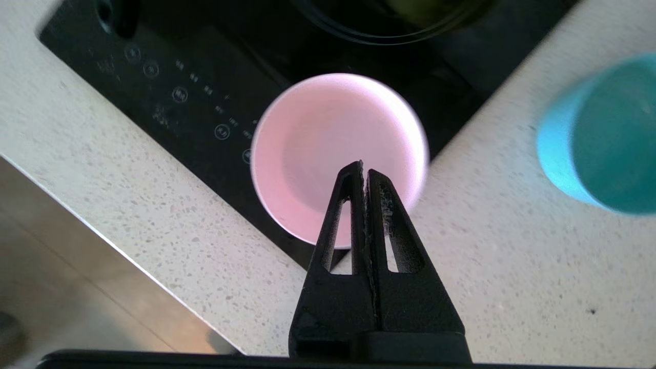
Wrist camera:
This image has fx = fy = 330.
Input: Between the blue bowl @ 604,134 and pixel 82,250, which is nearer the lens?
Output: The blue bowl @ 604,134
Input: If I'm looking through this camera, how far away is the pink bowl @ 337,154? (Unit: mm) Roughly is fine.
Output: About 275 mm
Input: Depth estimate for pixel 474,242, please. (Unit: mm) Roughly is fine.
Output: About 283 mm
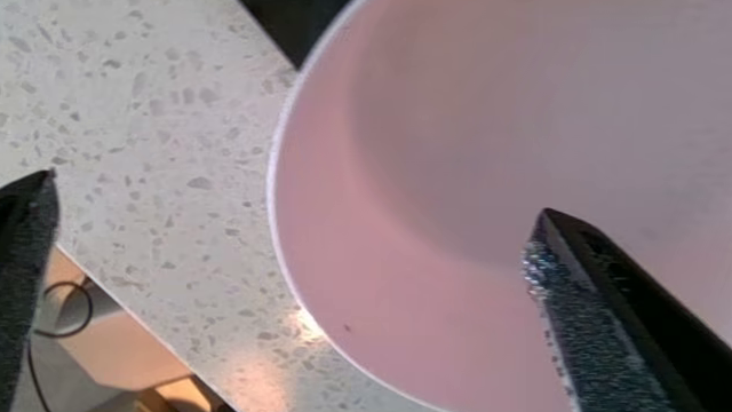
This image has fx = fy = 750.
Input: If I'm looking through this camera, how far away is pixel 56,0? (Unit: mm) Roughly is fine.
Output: About 184 mm
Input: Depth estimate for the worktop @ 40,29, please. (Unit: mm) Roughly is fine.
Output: About 188 mm
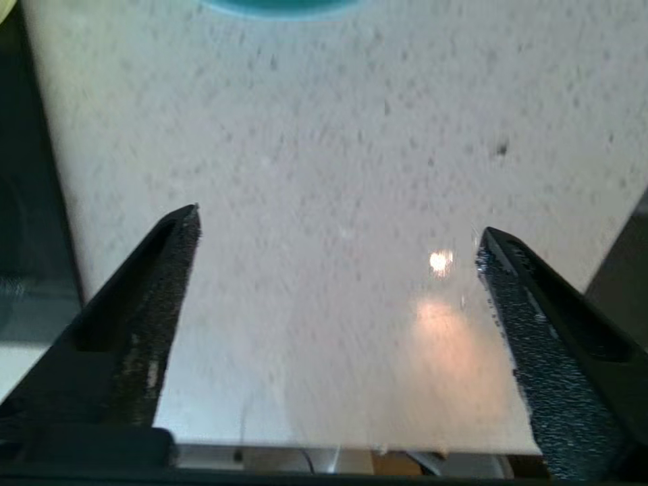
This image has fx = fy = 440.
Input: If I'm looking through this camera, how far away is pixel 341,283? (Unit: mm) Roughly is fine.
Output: About 238 mm
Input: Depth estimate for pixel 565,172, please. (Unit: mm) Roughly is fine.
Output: About 221 mm
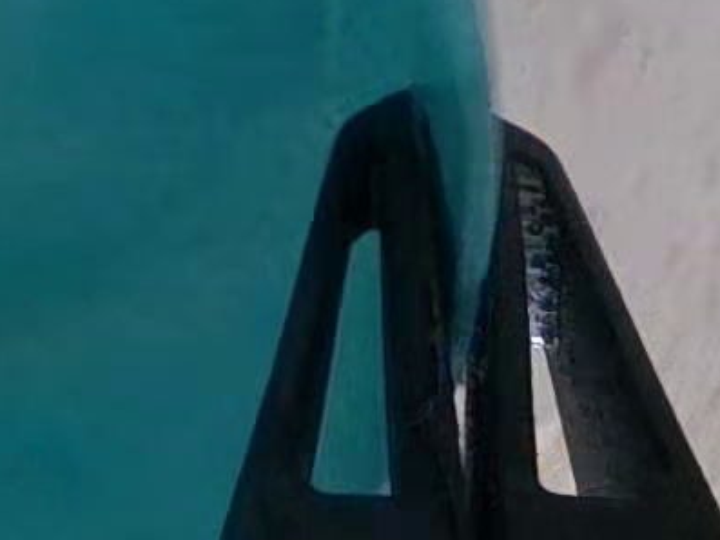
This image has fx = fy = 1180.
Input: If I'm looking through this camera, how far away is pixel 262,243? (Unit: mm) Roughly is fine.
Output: About 159 mm
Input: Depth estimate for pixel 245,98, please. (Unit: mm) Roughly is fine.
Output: About 150 mm
